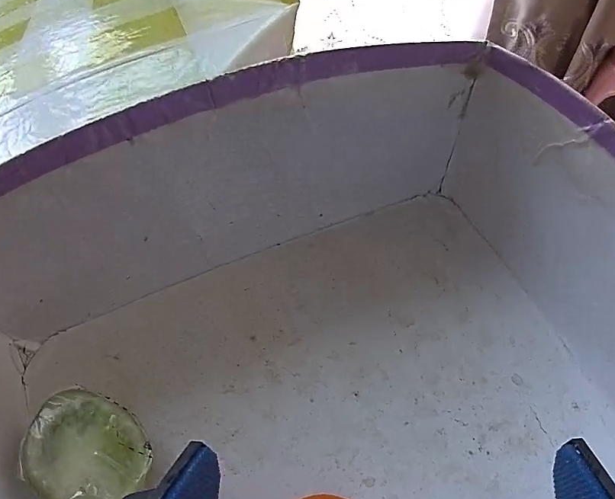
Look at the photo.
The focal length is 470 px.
> Looking at this photo, what's the depth of the point at (176,280)? Reply in plain English.
26.3 cm or so.
> how far away is the point at (293,451) from the camera in this shot
Reply in plain English.
I'd estimate 20.4 cm.
> In this picture, how far from the camera is the point at (242,228)? Reply in plain English.
Around 25.8 cm.
> What's the distance from my viewpoint to the point at (503,364)? Reply in plain English.
It's about 22.6 cm away.
